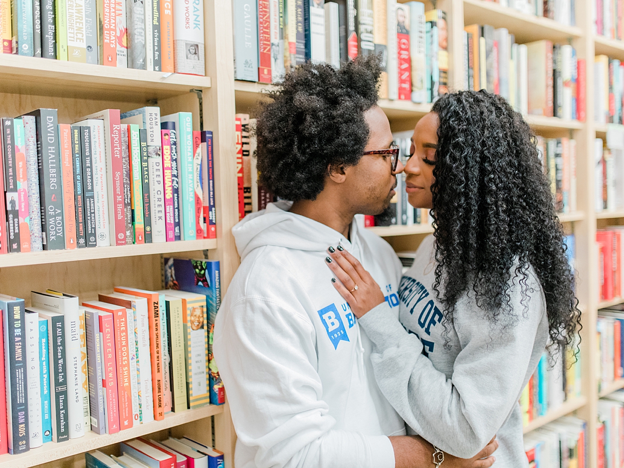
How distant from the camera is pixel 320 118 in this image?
1.14 m

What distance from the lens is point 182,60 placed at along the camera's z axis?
1112 mm

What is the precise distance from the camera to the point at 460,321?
1115 mm

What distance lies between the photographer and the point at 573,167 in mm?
1945

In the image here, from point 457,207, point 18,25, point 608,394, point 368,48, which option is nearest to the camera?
point 18,25

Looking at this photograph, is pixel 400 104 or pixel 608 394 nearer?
pixel 400 104

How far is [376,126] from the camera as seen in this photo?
122 cm

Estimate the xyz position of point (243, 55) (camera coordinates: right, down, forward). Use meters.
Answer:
(-0.15, -0.40, 1.19)

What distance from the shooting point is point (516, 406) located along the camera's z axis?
1.26 meters

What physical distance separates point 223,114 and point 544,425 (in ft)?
5.61

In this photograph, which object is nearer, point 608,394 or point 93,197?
point 93,197

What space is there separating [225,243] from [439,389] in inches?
21.6

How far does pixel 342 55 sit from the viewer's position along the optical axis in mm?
1355

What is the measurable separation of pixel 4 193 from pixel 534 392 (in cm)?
171

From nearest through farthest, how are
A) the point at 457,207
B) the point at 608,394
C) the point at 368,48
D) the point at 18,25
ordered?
the point at 18,25 → the point at 457,207 → the point at 368,48 → the point at 608,394

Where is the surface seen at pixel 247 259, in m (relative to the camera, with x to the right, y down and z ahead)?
(-0.14, 0.05, 1.12)

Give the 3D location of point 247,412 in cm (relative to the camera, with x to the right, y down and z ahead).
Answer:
(-12, 34, 102)

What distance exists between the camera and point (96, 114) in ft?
3.39

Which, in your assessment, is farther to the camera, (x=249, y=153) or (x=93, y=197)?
(x=249, y=153)

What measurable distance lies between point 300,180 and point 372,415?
0.54 metres

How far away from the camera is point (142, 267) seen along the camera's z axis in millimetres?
1329

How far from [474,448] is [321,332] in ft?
1.26

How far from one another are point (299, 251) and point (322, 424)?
36cm
